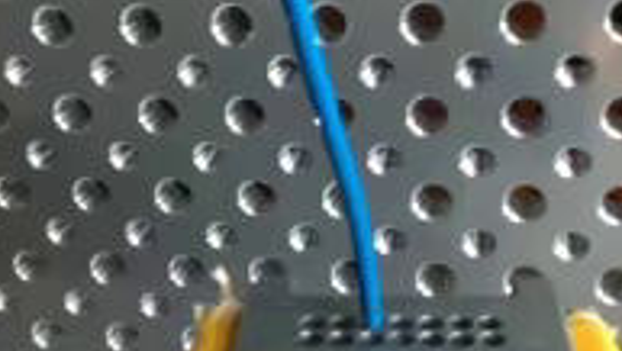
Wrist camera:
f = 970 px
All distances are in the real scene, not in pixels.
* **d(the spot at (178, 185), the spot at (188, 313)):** 0.033 m.
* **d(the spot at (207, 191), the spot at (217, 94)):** 0.024 m.
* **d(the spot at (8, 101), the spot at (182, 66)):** 0.043 m.
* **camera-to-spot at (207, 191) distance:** 0.224 m.
